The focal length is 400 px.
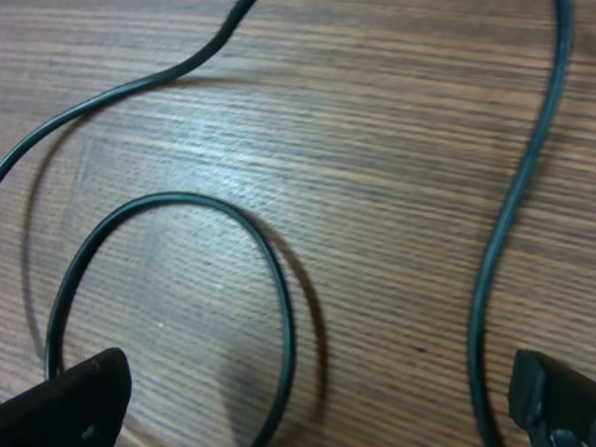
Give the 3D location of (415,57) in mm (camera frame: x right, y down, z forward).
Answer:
(34, -48, 114)

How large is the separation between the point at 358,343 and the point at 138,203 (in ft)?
0.279

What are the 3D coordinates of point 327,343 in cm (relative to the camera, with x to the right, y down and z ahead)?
(0.8, 3.4, 11.4)

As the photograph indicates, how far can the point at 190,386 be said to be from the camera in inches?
4.95

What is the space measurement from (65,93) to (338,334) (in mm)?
134

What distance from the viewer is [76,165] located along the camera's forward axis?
0.492 ft

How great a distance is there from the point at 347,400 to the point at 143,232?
8.4 cm

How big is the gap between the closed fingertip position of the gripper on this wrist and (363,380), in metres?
0.020

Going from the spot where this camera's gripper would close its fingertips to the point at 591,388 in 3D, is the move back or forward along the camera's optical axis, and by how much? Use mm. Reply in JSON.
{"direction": "back", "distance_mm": 25}

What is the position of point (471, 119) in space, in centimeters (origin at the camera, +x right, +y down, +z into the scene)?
(4.8, -2.9, 10.7)

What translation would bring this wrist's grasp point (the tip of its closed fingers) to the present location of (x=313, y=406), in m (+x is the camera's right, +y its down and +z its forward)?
(-0.002, 0.017, 0.018)

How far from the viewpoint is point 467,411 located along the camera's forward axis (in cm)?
10.0

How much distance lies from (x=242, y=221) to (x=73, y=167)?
7.2 centimetres

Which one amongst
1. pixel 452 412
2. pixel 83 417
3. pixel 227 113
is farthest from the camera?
pixel 227 113

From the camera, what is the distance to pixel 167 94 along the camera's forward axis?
0.141 metres

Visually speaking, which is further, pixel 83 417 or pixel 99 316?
pixel 99 316

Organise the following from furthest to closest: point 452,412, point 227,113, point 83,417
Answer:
point 227,113 > point 452,412 > point 83,417

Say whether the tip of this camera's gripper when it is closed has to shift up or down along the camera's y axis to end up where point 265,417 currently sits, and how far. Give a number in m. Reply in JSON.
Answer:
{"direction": "down", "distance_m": 0.022}

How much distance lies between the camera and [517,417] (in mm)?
91

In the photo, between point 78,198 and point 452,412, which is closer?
point 452,412

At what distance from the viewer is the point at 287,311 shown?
0.385ft

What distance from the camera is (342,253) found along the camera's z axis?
0.377ft

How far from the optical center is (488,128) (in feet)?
0.346

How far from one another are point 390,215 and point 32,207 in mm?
131

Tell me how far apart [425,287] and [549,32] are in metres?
0.077

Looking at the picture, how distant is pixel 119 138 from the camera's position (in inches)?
5.72

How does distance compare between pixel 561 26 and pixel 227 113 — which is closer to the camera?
pixel 561 26
